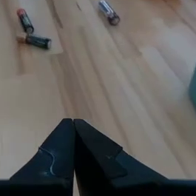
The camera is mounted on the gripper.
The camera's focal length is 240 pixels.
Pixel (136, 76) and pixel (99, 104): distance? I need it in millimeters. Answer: Measured point to point, pixel (136, 76) and pixel (99, 104) are 62 millimeters apart.
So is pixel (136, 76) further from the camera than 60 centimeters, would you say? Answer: No
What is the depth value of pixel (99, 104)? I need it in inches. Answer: The camera is separated from pixel (99, 104) by 10.5 inches.
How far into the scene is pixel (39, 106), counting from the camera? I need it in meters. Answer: Along the camera's viewing axis, pixel (39, 106) is 0.256 meters out.
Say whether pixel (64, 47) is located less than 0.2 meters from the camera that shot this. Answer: No
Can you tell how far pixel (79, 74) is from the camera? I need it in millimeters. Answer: Pixel (79, 74) is at a depth of 291 millimeters.
